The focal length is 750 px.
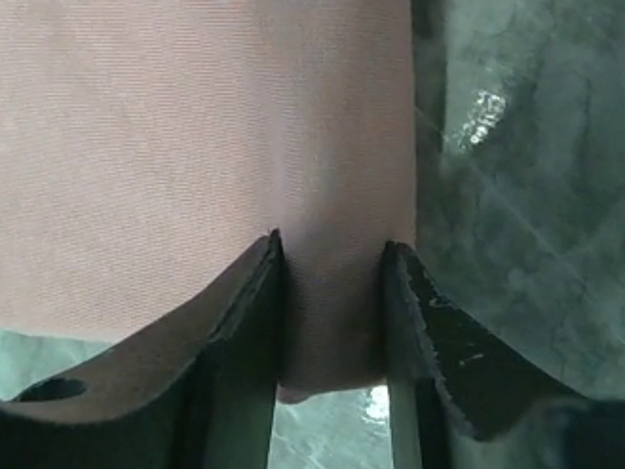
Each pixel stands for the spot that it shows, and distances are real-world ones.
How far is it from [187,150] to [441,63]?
5.8 cm

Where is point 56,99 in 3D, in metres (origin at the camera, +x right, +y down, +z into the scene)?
(-0.059, -0.032, 0.175)

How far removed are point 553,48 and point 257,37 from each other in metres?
0.06

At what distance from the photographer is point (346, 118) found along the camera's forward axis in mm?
138

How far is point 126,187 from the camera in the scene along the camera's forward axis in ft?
0.57

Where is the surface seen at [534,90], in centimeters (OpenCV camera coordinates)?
(4.3, -2.8, 13.9)

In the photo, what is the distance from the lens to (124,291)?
182 millimetres

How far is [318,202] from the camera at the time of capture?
142mm

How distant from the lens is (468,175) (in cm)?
14.8

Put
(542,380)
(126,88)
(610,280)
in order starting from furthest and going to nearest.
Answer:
(126,88)
(610,280)
(542,380)

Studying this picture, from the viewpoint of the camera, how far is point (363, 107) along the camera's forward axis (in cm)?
13.8

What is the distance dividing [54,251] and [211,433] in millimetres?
116

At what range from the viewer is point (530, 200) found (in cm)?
14.4

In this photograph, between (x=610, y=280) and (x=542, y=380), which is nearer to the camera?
(x=542, y=380)

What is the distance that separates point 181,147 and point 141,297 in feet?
0.13

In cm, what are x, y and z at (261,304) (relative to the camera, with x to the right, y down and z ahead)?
(-0.8, 1.1, 11.9)

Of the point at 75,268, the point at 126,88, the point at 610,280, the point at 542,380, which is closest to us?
the point at 542,380

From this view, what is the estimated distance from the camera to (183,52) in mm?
156

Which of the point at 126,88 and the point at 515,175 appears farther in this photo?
the point at 126,88

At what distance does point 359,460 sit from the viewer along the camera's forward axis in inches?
6.90

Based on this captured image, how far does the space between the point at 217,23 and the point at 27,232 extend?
7.7 centimetres

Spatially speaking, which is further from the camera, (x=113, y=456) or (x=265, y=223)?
(x=265, y=223)

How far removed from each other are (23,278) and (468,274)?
0.11 meters
